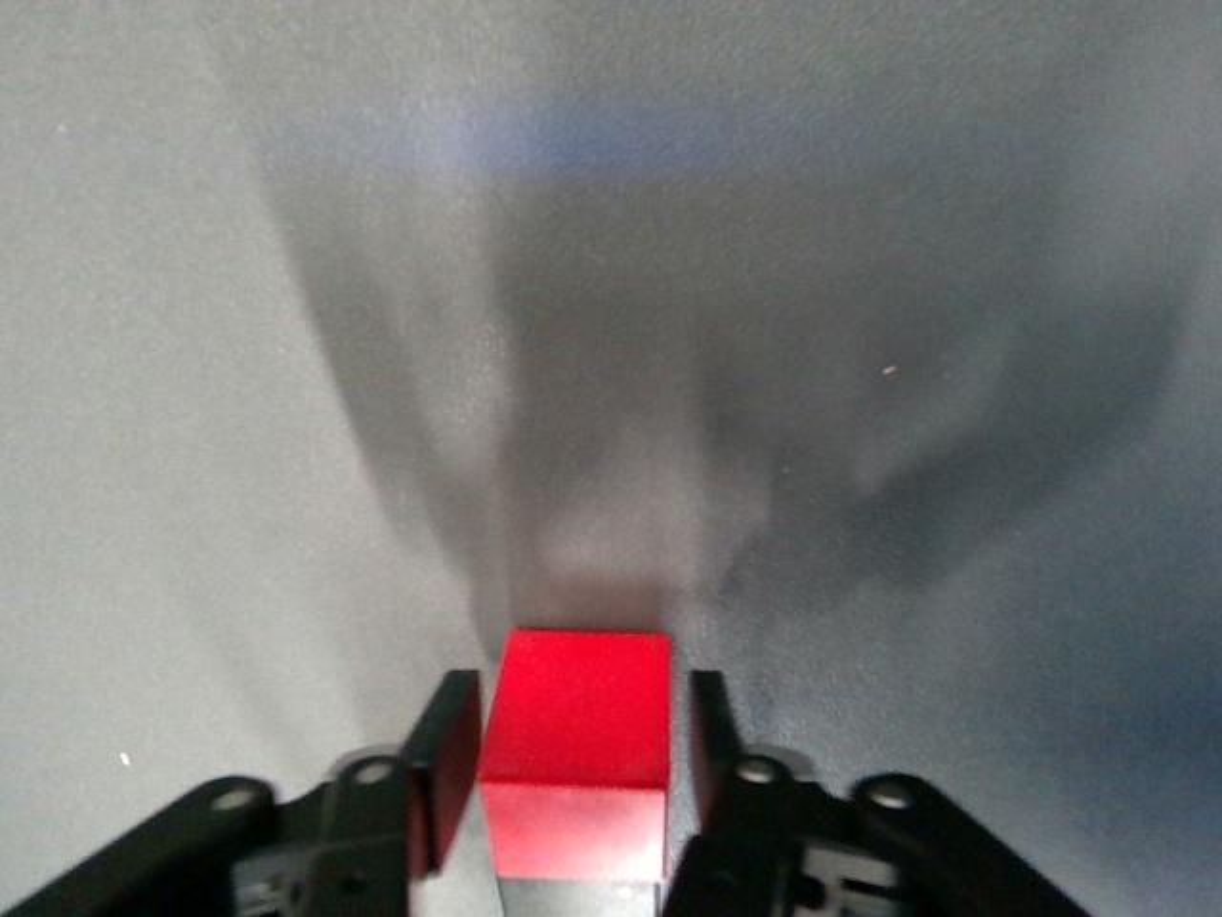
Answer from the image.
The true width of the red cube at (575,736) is 3.3 cm.
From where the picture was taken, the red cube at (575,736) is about 13.4 cm away.
